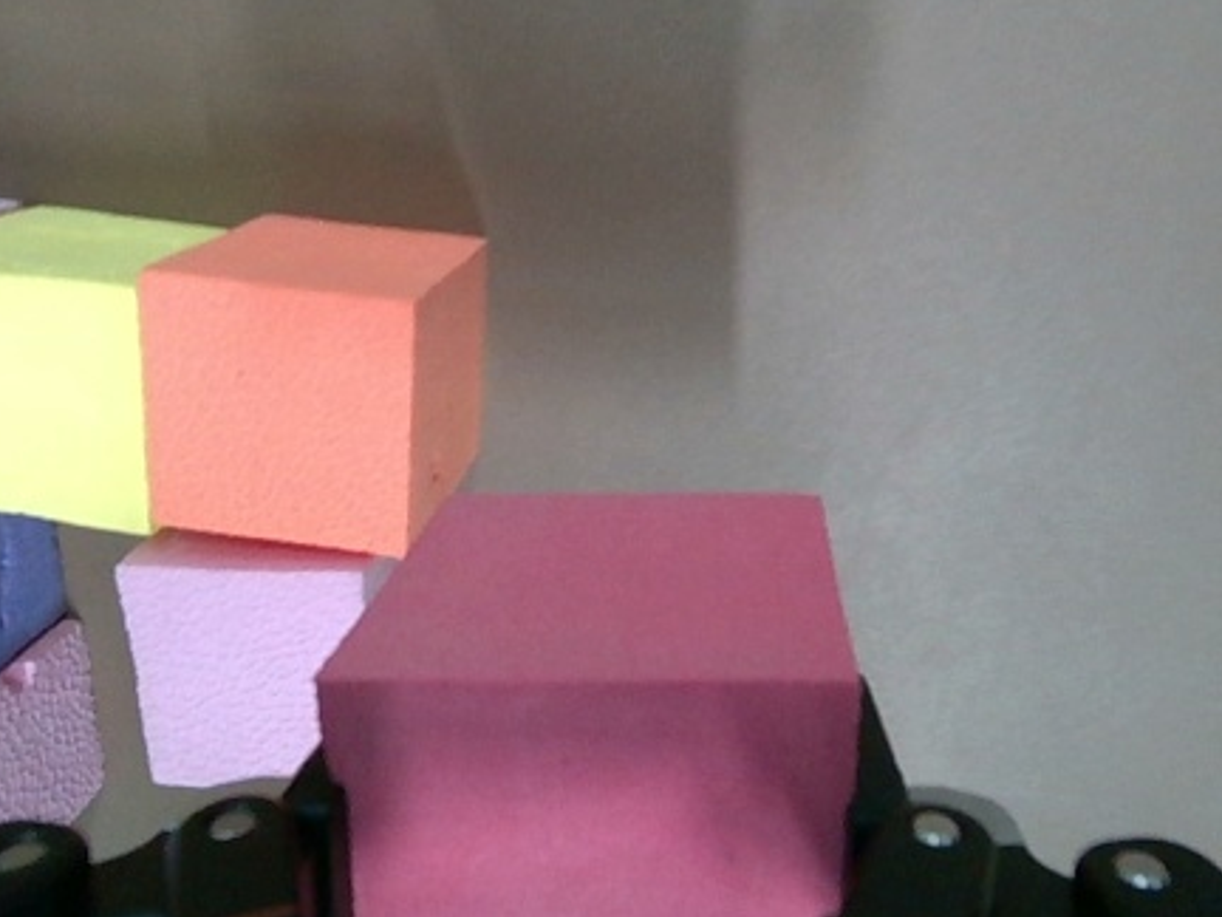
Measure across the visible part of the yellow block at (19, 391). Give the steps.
True size ≈ 7.7 cm
Opposite edges: (1, 510), (49, 208)
Size in pixels = sqrt((49 - 1)^2 + (510 - 208)^2) = 306 px
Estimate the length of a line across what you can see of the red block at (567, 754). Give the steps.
True size ≈ 6.0 cm
Opposite edges: (329, 754), (855, 754)
Size in pixels = 855 - 329 = 526 px
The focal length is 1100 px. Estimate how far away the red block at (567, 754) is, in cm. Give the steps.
Depth = focal length * true size / size in pixels = 1100 * 6.0 / 526 = 12.5 cm
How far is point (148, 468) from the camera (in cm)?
24.1
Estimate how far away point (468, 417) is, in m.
0.282
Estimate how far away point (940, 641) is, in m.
0.304
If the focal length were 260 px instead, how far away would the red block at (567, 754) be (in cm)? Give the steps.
Depth = focal length * true size / size in pixels = 260 * 6.0 / 526 = 3.0 cm
